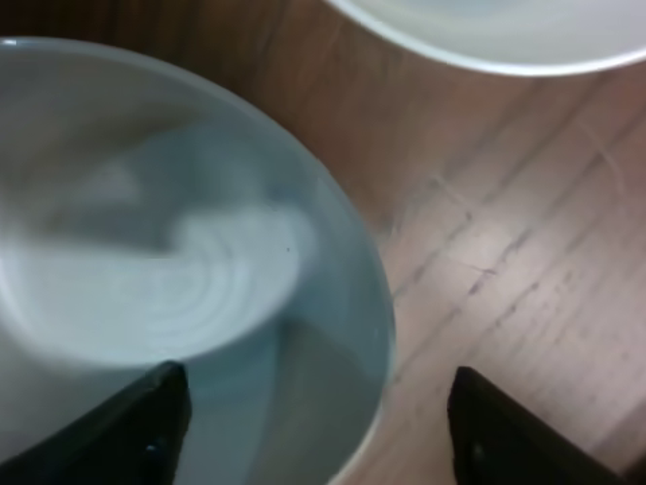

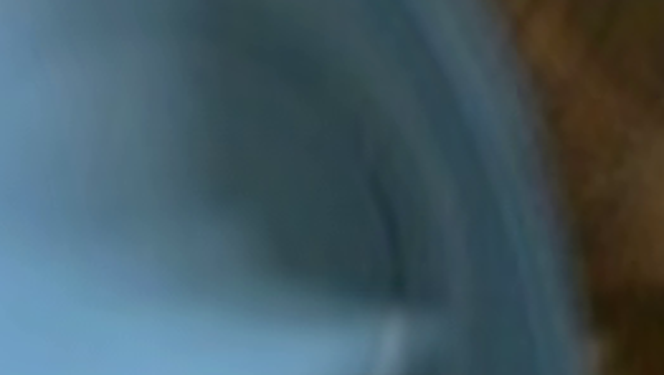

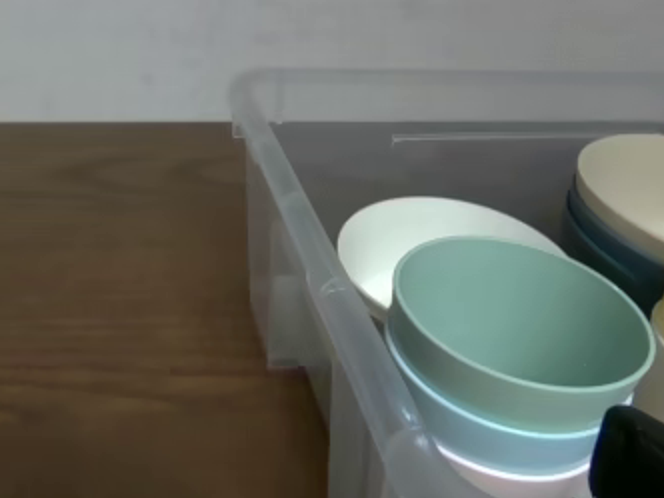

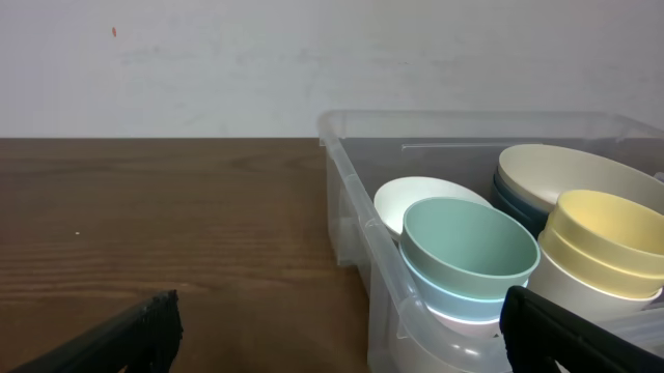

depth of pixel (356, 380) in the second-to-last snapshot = 0.17 m
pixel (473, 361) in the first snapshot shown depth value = 0.15 m
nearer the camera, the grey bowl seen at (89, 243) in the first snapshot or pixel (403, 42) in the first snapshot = pixel (403, 42) in the first snapshot
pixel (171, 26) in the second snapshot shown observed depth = 0.14 m
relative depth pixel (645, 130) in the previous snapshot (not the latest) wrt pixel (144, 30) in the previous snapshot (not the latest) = -0.12 m
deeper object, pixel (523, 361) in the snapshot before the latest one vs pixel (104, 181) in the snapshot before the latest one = pixel (104, 181) in the snapshot before the latest one
